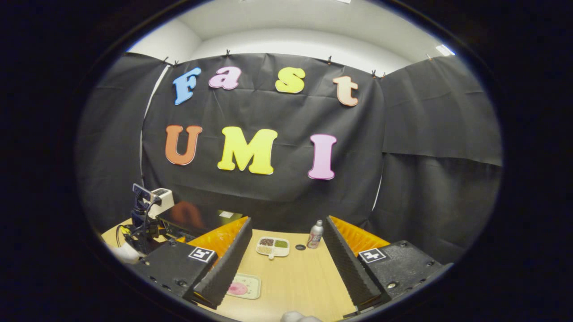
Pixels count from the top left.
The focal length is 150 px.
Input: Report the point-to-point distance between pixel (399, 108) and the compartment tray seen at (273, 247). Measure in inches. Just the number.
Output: 47
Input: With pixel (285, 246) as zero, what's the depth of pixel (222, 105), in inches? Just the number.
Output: 7
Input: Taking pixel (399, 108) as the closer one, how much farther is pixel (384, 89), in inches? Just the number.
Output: 5
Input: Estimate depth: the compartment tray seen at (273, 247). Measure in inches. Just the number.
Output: 22
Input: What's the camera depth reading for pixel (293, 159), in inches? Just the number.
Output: 32
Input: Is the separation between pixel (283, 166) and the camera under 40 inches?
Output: yes
